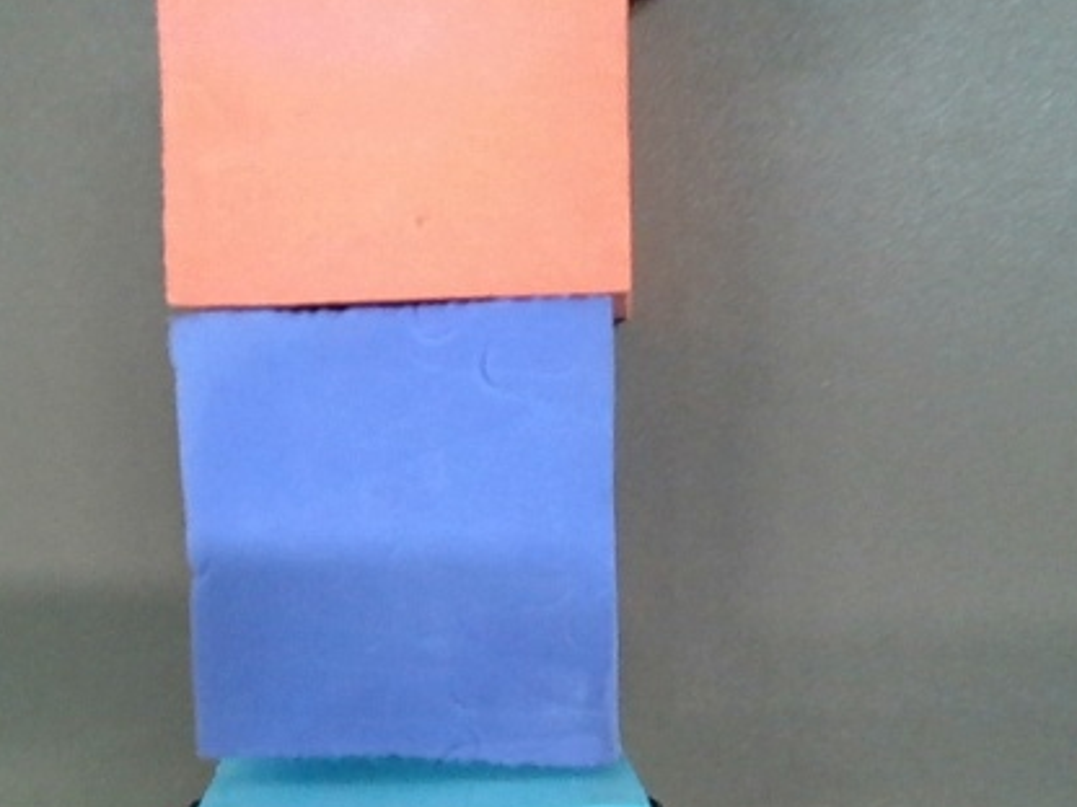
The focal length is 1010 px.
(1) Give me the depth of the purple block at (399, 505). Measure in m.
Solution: 0.132
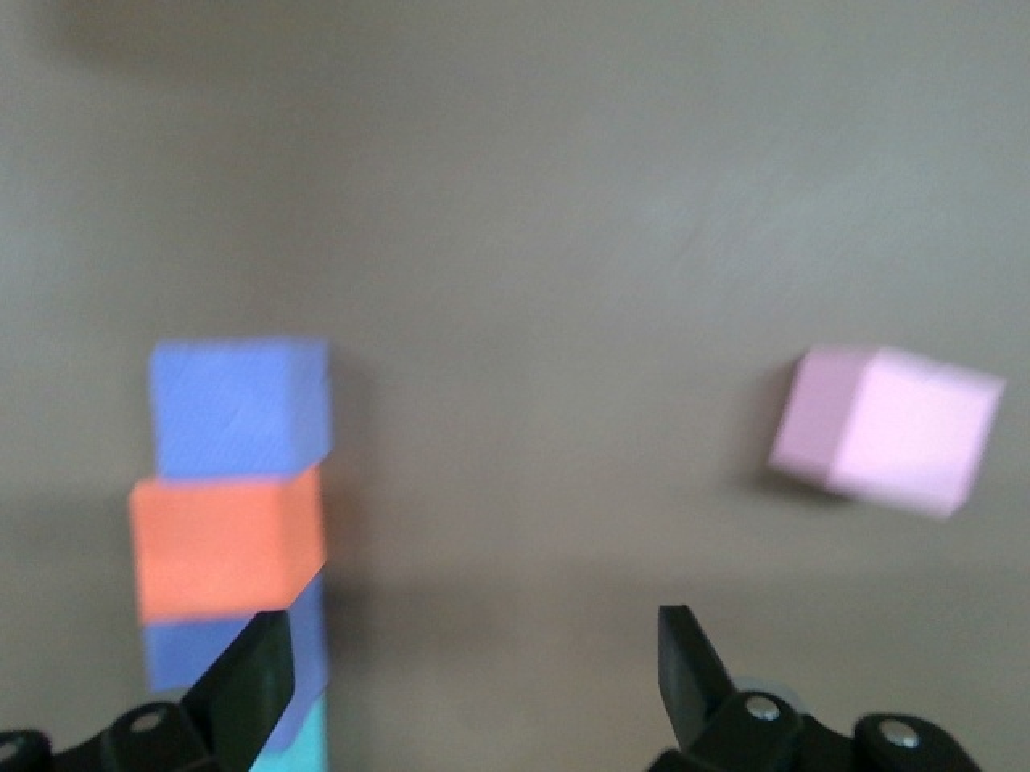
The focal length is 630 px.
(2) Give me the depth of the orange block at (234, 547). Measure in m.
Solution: 0.262
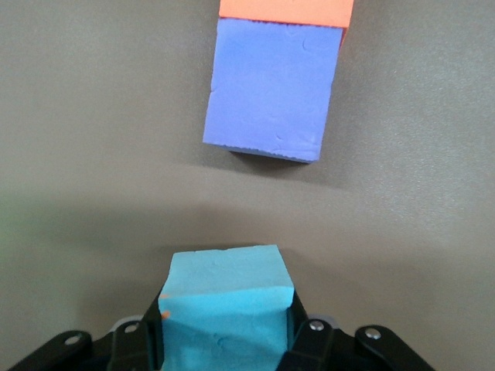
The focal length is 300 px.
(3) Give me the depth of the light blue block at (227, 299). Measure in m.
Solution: 0.129
